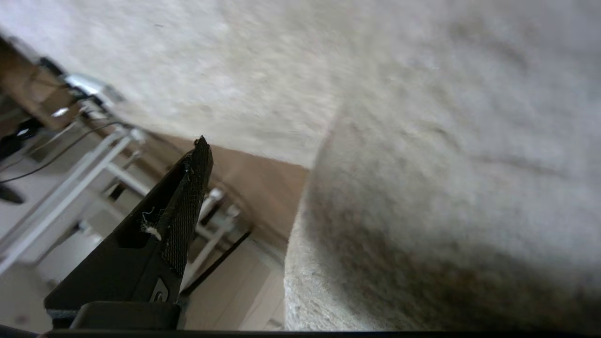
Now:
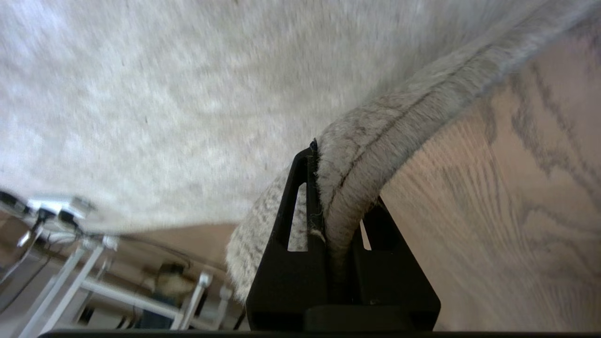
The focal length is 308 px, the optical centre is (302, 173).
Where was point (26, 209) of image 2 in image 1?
[67, 84]
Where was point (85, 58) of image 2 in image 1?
out of view
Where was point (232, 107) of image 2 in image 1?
[241, 35]
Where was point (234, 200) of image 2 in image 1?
[242, 133]
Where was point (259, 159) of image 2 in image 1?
[268, 100]
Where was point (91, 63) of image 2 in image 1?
out of view
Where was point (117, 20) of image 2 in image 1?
out of view
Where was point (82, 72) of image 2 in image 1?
out of view
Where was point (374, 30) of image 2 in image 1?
out of view
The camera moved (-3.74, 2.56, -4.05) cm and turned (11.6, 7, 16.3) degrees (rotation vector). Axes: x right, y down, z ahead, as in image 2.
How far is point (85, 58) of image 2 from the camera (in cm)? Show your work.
In image 1: out of view, so can't triangulate
Depth by eye ~ 30.5 cm
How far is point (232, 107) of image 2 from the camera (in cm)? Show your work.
In image 1: (241, 35)
Lens distortion: small
Corrected for the turn = (241, 35) rotated by (-11.6, -7, -16.3) degrees = (179, 127)
Disparity in x = 179 - 232 = -53 px
Pixels from centre = 179 - 302 = -123 px
Depth = (focal length * move right - pixels from centre * move ahead) / disparity = (308 * (-3.74) - (-123) * (-4.05)) / (-53) = (-1151.92 - 498.15) / (-53) = -1650.07 / (-53) = 31.1 cm
